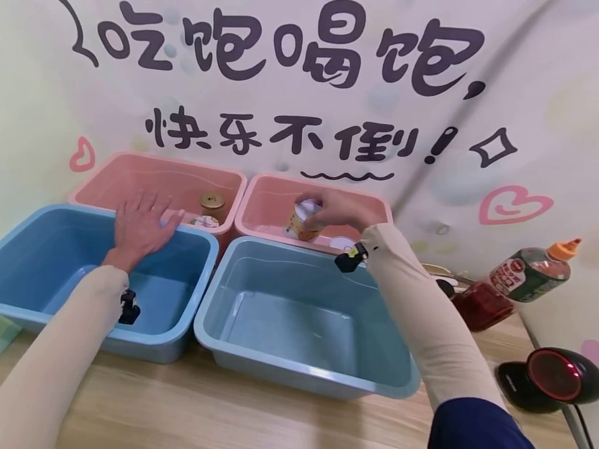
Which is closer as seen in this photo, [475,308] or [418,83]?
[418,83]

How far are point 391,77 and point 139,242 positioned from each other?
0.514m

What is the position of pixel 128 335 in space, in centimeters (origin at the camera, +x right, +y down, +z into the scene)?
(-22.1, 15.9, 36.3)

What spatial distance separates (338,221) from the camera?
1.597 ft

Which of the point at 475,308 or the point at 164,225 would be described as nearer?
the point at 164,225

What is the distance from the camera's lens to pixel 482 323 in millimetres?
679

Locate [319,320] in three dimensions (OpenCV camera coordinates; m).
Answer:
(0.041, 0.225, 0.645)

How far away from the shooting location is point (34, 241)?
1.560ft

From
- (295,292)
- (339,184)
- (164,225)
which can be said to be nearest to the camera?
(164,225)

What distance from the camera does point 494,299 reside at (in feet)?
2.092

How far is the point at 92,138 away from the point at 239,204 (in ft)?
1.093

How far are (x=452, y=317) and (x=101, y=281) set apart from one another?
0.419 meters

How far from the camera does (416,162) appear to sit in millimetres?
635

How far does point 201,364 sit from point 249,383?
93mm

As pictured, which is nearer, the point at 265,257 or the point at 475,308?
the point at 265,257

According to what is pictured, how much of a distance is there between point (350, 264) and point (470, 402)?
0.712 feet

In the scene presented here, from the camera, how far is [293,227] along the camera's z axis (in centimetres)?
57.1

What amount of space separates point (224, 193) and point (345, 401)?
0.537 m

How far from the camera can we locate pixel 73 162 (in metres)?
0.519

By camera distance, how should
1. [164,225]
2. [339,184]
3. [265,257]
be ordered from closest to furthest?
1. [164,225]
2. [265,257]
3. [339,184]

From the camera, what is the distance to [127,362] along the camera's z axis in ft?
1.616

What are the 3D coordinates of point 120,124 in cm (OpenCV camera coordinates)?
(-38.0, -23.4, 59.3)

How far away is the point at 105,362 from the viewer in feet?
1.593
